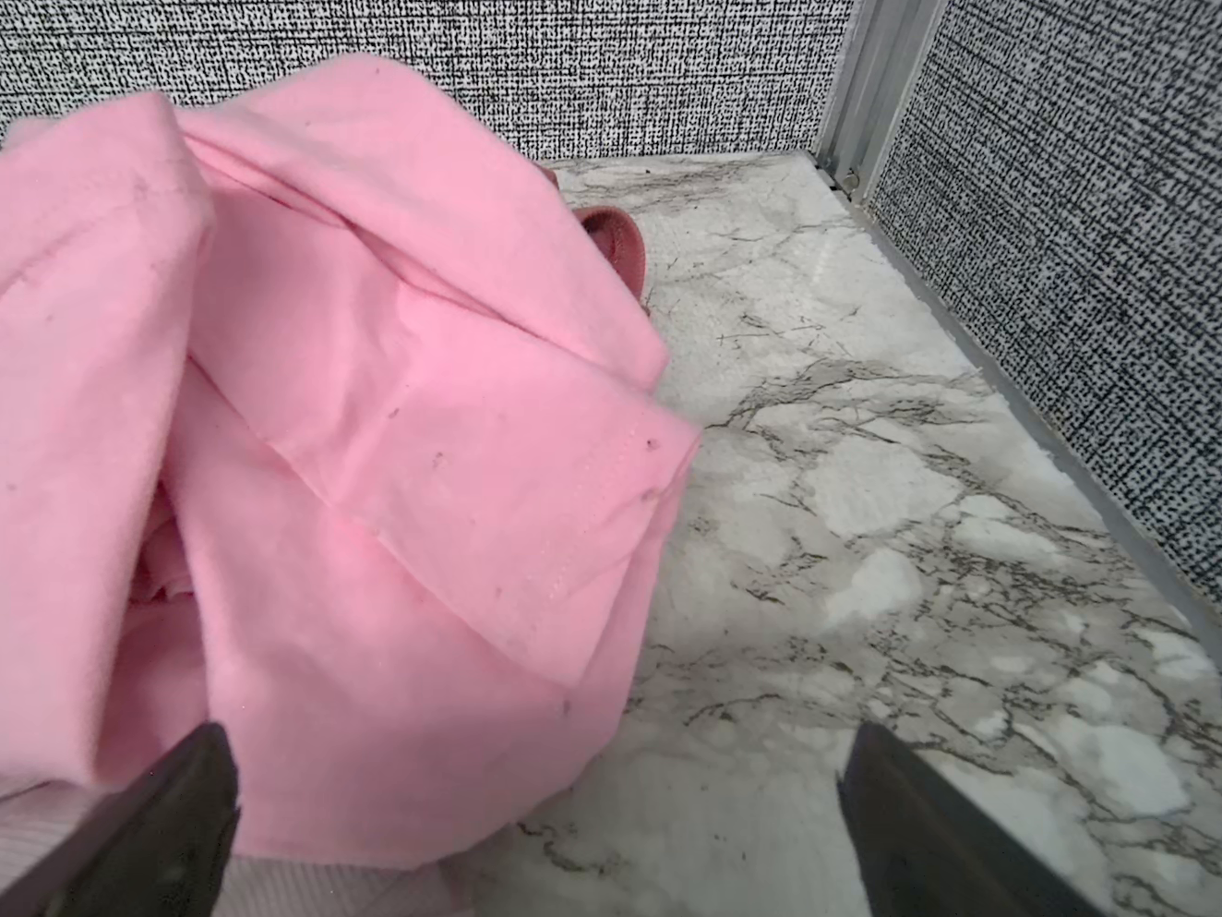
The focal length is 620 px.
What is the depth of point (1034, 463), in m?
0.238
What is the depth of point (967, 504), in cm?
22.6
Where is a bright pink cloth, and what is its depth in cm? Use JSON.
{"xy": [284, 304], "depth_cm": 15.6}
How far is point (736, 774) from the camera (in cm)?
16.6
